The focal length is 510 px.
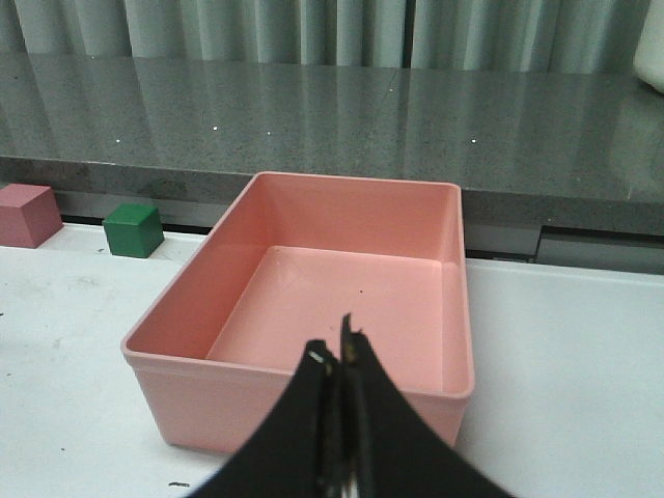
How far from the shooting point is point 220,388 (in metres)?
0.350

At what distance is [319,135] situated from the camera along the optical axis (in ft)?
2.470

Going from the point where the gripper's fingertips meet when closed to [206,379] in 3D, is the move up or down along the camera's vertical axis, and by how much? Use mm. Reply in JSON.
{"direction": "down", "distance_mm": 64}

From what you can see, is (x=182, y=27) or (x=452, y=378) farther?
(x=182, y=27)

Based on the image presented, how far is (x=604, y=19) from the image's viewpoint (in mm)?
1026

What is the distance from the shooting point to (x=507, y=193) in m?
0.584

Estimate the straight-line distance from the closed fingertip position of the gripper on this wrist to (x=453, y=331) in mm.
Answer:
322

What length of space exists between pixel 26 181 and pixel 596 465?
72.7cm

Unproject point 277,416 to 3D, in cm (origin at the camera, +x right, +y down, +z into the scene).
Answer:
(-0.8, 2.9, 8.2)

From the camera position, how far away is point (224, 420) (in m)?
0.370

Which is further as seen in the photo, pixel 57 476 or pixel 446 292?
pixel 446 292

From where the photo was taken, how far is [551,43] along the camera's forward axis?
108.9 cm

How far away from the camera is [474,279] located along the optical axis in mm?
595

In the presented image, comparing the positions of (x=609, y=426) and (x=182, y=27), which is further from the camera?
(x=182, y=27)

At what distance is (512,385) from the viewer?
456 mm

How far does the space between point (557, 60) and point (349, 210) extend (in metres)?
0.775

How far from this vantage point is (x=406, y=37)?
1139 mm

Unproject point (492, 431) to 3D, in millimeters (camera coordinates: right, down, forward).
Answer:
(132, 156, 414)

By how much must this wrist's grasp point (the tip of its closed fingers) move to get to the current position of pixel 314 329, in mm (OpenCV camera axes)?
(-17, 61, 399)

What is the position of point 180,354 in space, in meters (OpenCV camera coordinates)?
(-0.126, 0.099, 0.434)

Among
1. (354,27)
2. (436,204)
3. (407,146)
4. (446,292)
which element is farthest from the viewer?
(354,27)

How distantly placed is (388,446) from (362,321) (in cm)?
45.8

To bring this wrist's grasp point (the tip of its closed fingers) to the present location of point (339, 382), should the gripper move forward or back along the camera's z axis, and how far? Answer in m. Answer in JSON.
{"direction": "back", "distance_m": 0.019}

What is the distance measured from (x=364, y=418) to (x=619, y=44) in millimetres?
1226

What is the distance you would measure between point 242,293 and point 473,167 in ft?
1.071

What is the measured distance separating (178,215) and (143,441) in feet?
1.114

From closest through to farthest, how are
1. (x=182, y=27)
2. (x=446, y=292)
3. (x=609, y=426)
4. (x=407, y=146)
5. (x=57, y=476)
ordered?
1. (x=57, y=476)
2. (x=609, y=426)
3. (x=446, y=292)
4. (x=407, y=146)
5. (x=182, y=27)
